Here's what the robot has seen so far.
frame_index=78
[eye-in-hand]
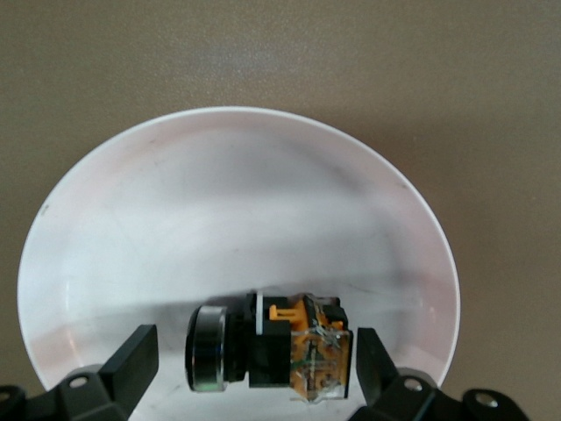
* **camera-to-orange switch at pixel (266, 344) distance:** 13.3 cm
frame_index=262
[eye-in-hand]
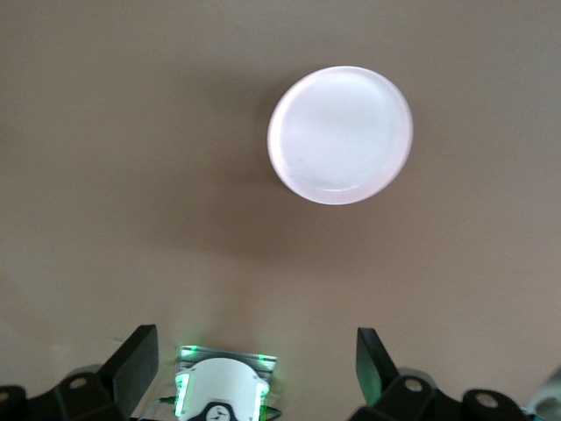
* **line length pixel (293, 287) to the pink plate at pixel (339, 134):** 26.9 cm
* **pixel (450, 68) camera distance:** 41.9 cm
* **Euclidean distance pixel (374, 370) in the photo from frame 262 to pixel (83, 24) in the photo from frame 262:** 47.2 cm
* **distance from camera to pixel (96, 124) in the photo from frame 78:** 13.9 cm
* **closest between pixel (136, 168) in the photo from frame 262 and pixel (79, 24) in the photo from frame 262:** pixel (79, 24) in the photo from frame 262
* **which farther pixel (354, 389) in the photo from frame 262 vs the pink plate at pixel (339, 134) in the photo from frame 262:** pixel (354, 389) in the photo from frame 262
